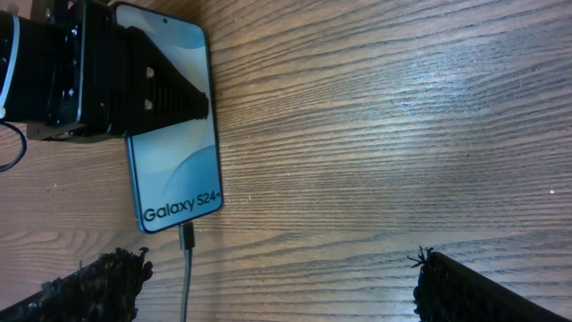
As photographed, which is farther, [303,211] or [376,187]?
[303,211]

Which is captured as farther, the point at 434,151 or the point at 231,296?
the point at 231,296

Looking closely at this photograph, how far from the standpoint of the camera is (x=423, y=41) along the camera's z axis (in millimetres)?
176

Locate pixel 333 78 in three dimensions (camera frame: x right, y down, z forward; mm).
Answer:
(35, -57, 204)

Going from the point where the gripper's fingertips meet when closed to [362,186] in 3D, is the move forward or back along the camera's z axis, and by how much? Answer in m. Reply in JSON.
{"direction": "forward", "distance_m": 0.107}

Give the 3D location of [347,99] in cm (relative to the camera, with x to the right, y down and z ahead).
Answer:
(4.4, -4.2, 20.1)

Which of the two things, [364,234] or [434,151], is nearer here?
[434,151]

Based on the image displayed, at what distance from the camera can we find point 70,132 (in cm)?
16.7

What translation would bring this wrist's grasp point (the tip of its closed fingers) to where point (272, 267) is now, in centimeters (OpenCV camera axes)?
(-0.9, 5.6, 14.9)

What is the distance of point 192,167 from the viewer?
0.232 meters

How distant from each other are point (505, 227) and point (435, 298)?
11.5 centimetres

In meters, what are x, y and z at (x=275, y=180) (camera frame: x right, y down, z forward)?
(-0.006, 0.016, 0.234)

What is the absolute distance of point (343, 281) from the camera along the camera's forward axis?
21.6 centimetres

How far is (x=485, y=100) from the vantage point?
0.165 meters

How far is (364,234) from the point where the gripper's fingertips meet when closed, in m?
0.126

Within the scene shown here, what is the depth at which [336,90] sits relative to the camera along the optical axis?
8.03 inches

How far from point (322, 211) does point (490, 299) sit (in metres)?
0.153

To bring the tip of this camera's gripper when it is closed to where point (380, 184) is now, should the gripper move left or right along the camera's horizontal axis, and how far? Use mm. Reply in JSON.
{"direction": "right", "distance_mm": 66}

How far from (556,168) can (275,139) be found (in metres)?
0.171

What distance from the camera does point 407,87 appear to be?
0.183 meters

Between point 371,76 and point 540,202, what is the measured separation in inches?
4.71

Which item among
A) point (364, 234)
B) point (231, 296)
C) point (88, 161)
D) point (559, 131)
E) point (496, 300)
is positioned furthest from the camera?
point (88, 161)

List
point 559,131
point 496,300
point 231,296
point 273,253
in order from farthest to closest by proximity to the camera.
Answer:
point 231,296 > point 273,253 > point 559,131 > point 496,300

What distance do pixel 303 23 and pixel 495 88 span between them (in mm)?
130

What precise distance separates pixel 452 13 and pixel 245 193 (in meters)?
0.192

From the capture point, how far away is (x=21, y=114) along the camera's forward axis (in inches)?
5.93

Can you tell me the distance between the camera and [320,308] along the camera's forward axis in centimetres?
22.7
